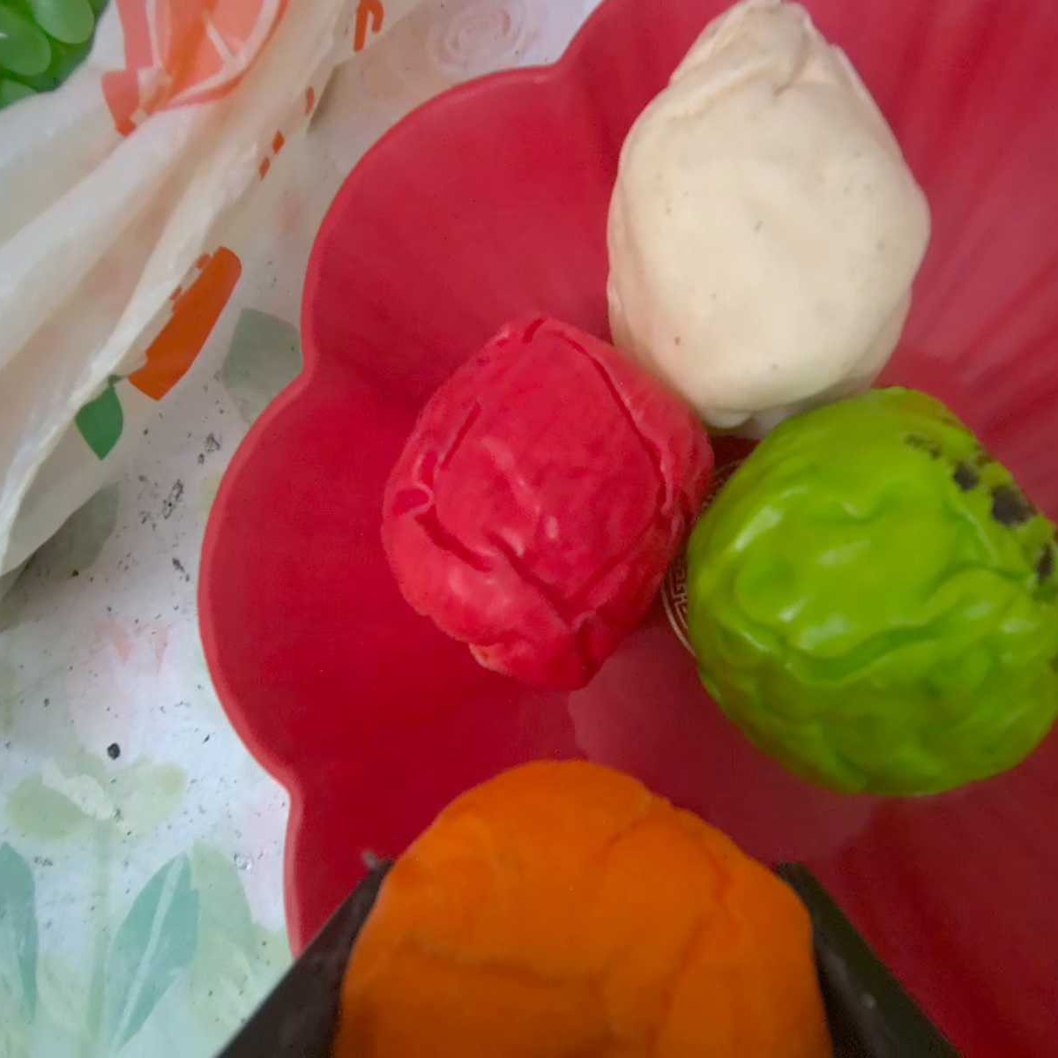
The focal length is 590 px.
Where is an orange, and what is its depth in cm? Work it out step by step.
Pixel: (570, 927)
Edges: (372, 910), (804, 910)
Size in pixels = 804 - 372 = 432 px
Real size ≈ 5.4 cm
Depth = focal length × real size / size in pixels = 590 × 5.4 / 432 = 7.4 cm
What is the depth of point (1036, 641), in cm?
9.0
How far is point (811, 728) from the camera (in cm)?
10.2
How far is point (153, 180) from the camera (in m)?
0.12
